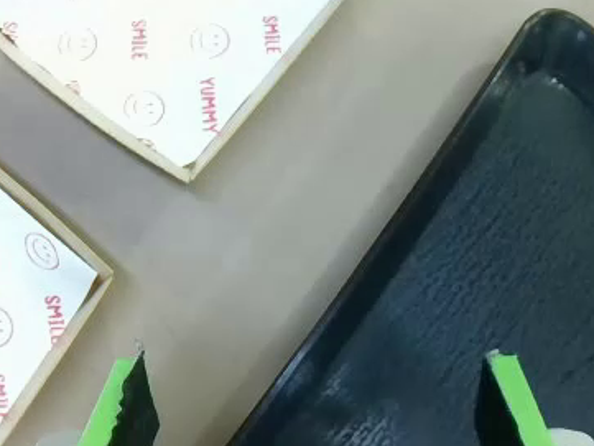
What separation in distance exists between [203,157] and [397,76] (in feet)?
0.325

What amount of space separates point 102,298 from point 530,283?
0.628ft

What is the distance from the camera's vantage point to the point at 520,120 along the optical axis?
0.272 metres

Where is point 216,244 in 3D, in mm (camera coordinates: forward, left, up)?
(252, 34, -9)

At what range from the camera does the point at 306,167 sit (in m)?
0.261

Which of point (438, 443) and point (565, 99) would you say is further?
point (565, 99)

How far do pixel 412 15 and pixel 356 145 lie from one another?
2.96 inches

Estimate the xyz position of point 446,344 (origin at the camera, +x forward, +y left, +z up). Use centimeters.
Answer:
(25.1, -6.5, -5.3)

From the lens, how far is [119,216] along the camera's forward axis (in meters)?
0.249

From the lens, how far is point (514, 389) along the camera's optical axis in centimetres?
11.5

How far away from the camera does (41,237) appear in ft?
0.768

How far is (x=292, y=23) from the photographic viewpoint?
0.265m

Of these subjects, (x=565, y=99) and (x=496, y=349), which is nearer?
(x=496, y=349)

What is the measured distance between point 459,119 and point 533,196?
2.01 inches

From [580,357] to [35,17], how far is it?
30.0 cm

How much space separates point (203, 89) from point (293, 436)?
154 mm

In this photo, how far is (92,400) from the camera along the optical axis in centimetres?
23.2

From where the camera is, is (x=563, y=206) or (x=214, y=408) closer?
(x=214, y=408)

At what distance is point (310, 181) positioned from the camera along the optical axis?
0.854 feet

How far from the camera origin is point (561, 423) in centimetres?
25.3

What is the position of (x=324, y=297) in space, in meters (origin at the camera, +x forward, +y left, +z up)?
(0.254, -0.012, -0.032)
